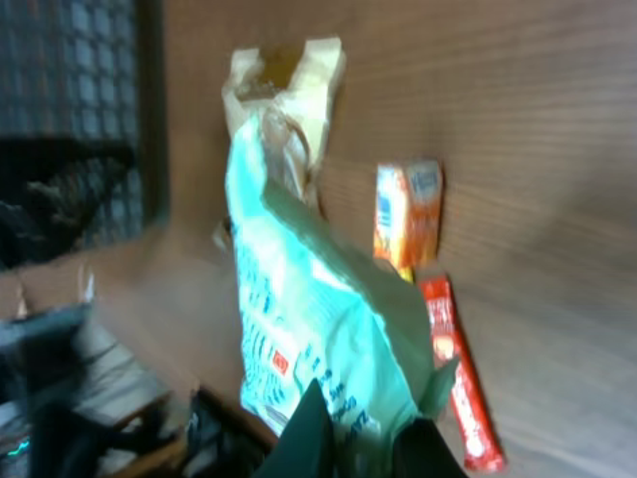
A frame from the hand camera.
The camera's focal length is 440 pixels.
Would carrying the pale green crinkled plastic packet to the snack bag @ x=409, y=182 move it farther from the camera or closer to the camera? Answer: farther
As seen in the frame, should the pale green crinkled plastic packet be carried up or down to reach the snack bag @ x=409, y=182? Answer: up
